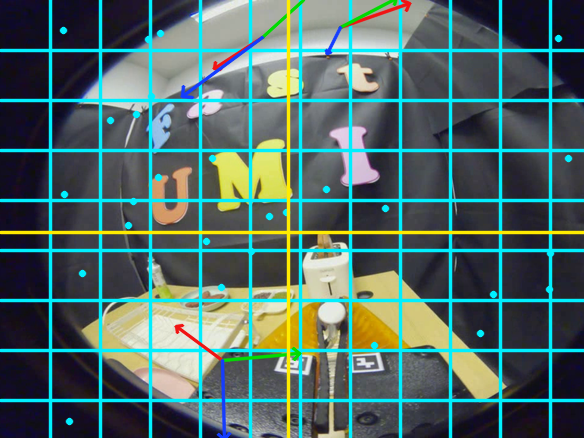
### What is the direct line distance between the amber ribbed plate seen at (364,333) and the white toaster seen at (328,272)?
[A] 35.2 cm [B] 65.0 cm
[A] 35.2 cm

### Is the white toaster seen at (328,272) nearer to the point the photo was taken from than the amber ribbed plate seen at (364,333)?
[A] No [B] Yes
[A] No

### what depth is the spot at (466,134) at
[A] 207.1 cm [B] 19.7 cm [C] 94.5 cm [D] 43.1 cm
[D] 43.1 cm

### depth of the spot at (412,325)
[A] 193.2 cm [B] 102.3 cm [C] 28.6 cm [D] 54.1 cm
[C] 28.6 cm

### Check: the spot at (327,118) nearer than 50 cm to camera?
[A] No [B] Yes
[A] No

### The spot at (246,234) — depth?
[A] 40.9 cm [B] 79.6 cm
[B] 79.6 cm

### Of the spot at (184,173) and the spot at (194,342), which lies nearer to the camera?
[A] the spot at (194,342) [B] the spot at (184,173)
[A] the spot at (194,342)

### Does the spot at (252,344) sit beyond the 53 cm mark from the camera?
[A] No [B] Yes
[A] No

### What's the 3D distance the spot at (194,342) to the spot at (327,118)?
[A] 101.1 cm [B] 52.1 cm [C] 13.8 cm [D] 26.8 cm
[A] 101.1 cm

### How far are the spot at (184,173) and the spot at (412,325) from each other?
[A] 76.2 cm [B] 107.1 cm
[B] 107.1 cm

